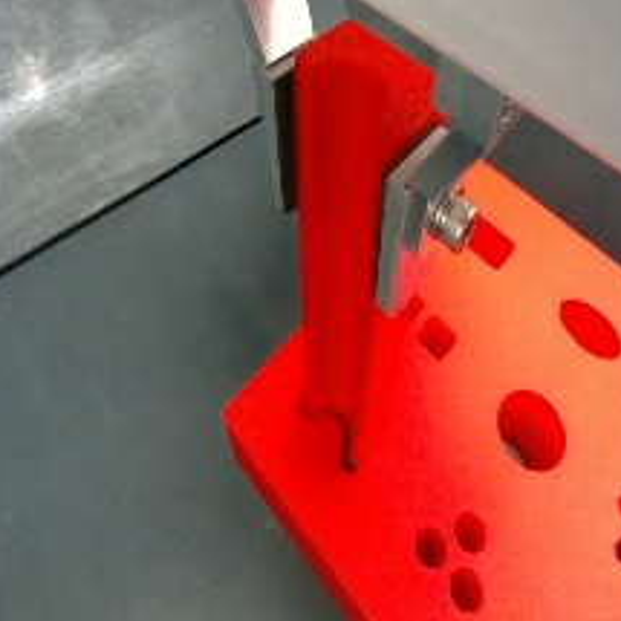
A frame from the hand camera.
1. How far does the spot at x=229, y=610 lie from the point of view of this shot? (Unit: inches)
10 in
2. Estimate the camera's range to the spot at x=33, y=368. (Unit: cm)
31 cm
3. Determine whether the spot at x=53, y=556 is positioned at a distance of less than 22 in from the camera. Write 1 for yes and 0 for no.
1
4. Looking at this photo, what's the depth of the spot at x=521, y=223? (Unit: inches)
12 in
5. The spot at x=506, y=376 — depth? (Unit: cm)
25 cm
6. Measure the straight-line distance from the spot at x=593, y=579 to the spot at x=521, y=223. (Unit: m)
0.17 m
